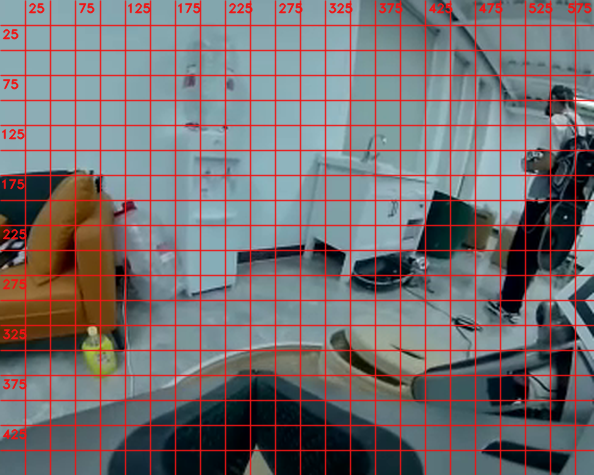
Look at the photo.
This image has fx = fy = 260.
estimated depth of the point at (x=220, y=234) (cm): 132
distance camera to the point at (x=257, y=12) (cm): 128
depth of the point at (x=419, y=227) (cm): 230
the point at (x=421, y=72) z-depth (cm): 262
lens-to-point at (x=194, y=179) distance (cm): 114
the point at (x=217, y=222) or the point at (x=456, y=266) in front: point at (x=217, y=222)
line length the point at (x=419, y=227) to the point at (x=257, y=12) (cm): 211
